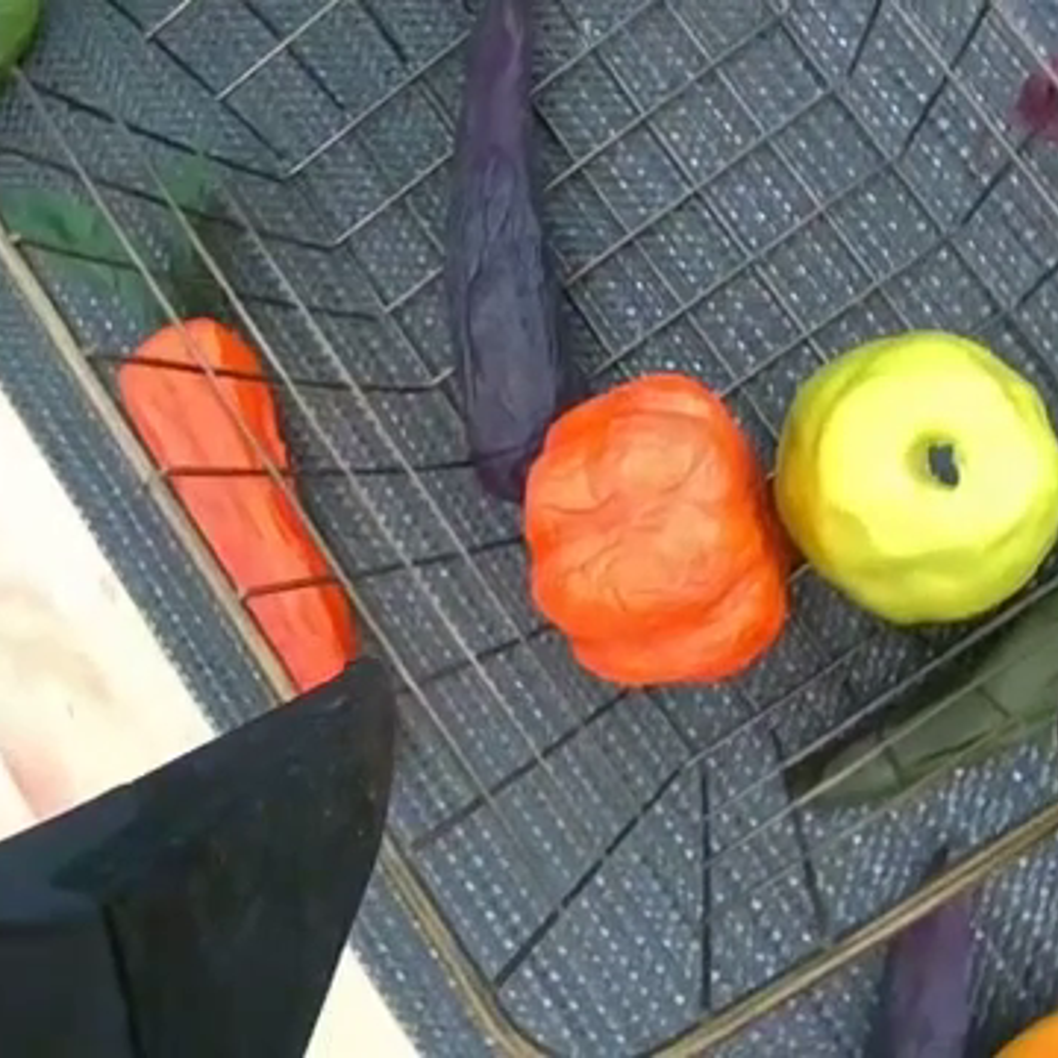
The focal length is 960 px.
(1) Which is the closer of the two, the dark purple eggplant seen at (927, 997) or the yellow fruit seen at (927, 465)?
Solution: the yellow fruit
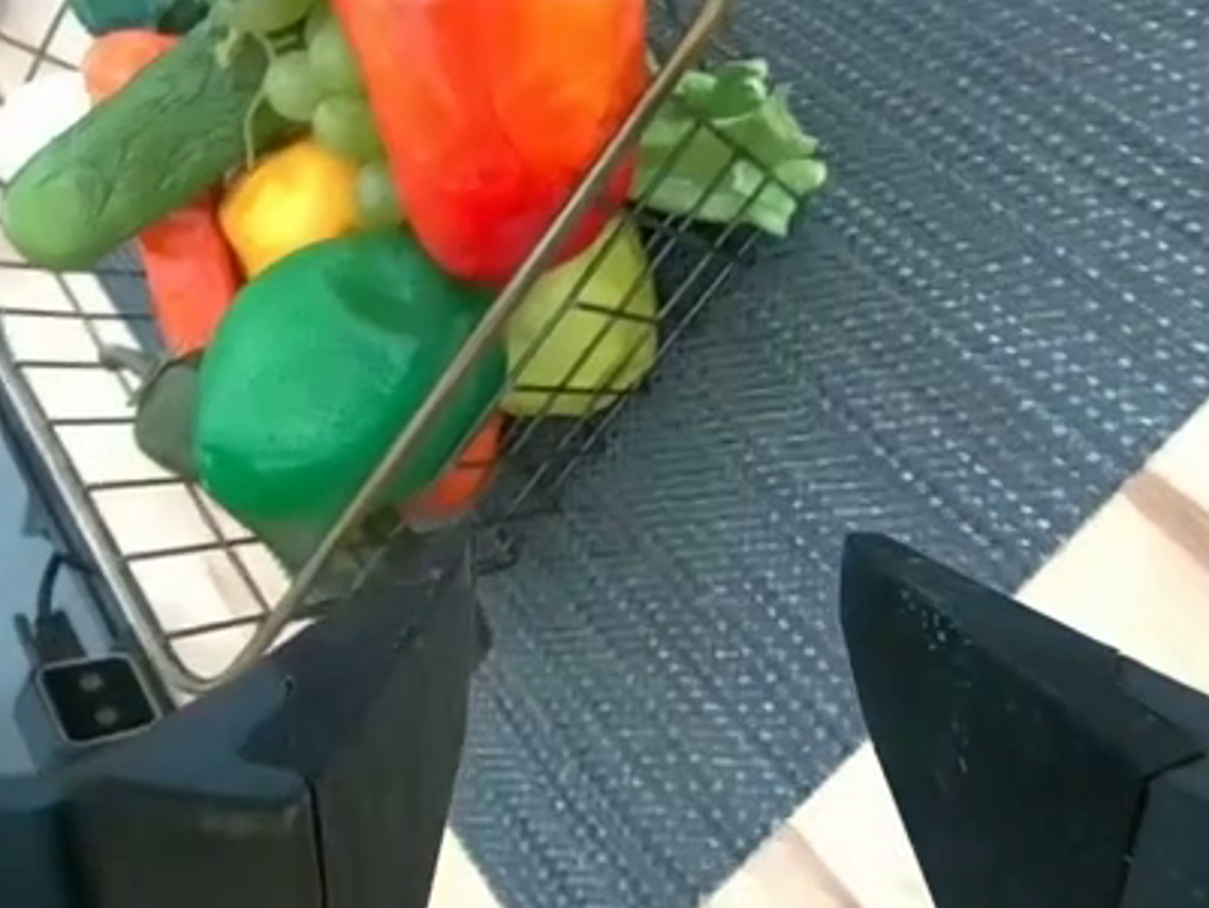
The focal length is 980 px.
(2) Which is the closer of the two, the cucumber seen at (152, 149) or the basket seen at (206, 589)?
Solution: the cucumber
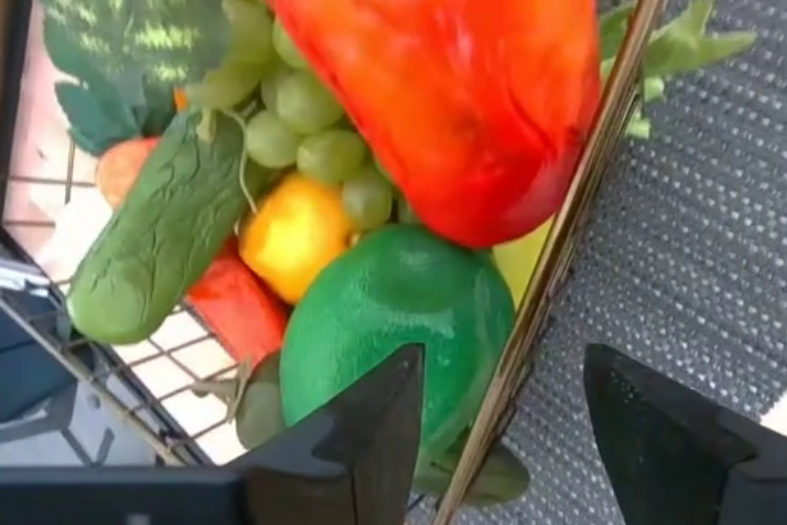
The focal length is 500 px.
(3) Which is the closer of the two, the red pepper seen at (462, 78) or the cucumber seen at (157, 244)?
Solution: the red pepper
